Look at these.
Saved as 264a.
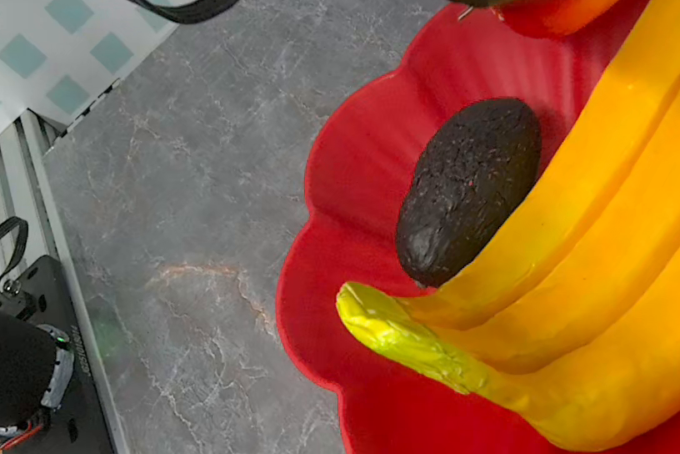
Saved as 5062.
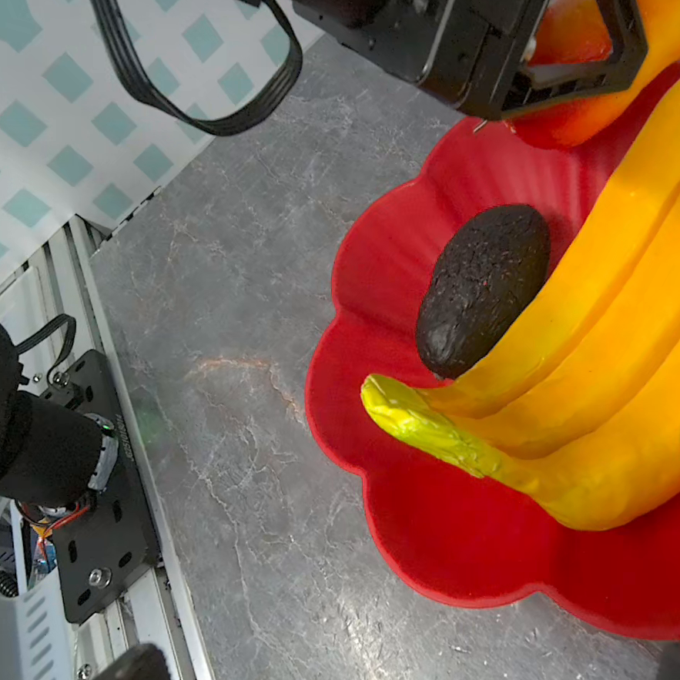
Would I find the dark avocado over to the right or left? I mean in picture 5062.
right

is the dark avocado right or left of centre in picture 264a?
right

